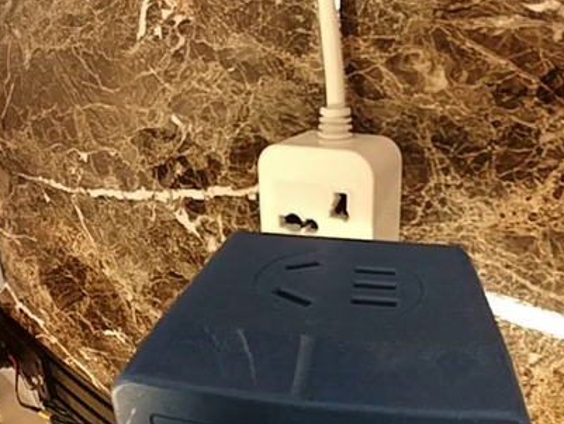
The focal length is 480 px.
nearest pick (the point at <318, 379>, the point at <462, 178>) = point at <318, 379>
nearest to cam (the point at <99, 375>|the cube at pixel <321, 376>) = cube at pixel <321, 376>
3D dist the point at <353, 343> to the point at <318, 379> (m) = 0.010
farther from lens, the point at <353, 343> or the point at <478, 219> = point at <478, 219>
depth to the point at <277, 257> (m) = 0.101
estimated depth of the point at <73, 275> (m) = 0.354
